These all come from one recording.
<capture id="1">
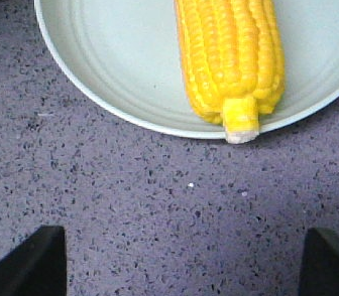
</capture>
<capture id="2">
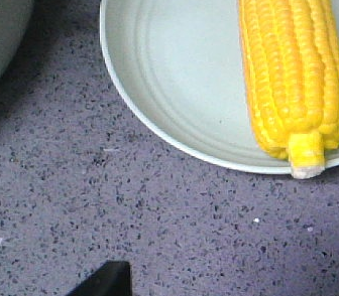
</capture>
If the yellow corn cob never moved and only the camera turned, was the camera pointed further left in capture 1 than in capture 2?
no

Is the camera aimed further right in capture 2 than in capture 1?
no

